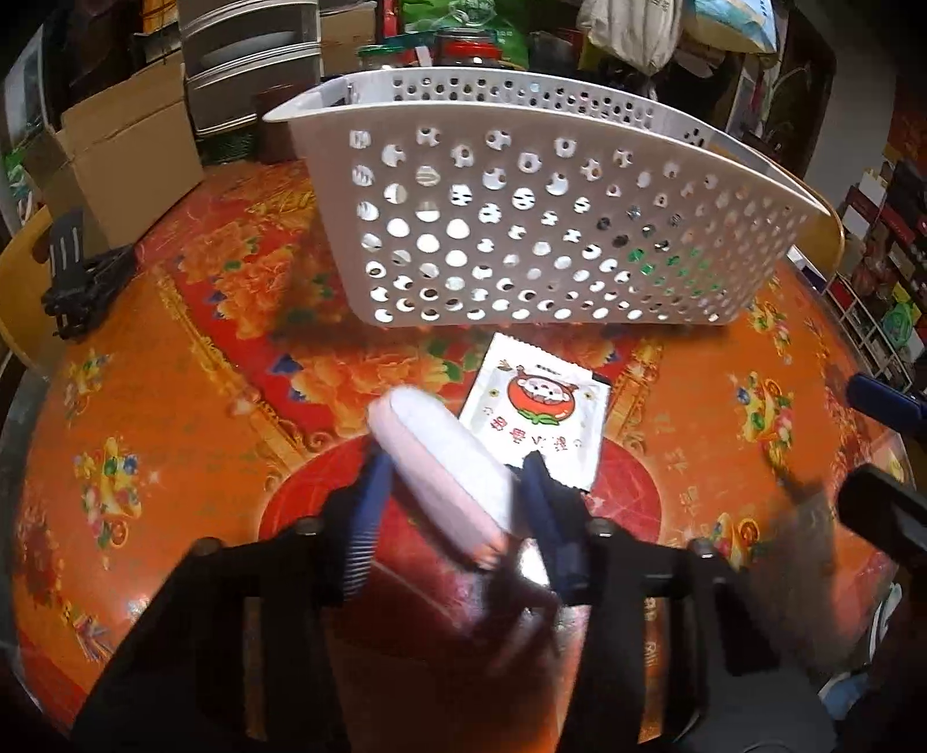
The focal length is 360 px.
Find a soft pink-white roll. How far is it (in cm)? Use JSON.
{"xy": [444, 470], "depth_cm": 12.1}
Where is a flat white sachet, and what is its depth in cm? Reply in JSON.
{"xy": [536, 415], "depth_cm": 15.6}
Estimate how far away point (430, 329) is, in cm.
20.0
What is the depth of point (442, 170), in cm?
11.0
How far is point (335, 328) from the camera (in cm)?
20.0
